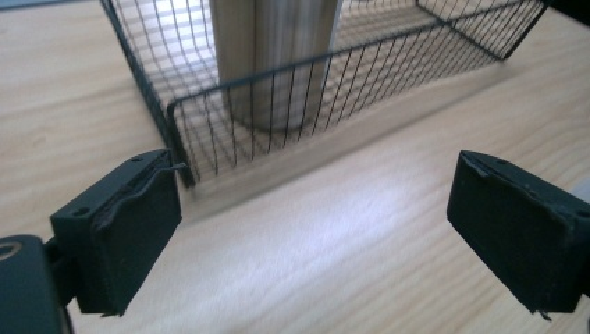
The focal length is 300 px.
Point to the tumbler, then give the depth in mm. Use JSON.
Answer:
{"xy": [278, 42], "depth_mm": 181}

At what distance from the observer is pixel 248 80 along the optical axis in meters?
0.16

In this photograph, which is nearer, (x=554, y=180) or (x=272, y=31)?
(x=272, y=31)

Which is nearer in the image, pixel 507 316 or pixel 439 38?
pixel 507 316

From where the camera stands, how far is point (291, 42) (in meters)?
0.18

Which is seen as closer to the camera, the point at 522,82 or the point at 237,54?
the point at 237,54

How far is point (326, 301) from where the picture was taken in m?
0.17

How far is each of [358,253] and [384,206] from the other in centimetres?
4.2

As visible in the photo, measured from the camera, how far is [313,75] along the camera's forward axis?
0.699 feet

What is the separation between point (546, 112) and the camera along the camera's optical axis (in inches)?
11.67

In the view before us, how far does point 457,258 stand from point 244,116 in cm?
18.1

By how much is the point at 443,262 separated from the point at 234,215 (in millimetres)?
140

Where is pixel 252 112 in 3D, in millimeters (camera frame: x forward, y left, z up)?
(223, 31, 41)

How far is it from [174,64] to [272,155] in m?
0.14

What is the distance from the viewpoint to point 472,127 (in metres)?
0.27

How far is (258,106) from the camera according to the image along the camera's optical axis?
0.732 ft

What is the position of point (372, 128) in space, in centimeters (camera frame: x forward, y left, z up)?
(26.0, -6.6, 3.3)

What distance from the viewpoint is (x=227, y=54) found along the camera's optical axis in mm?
204
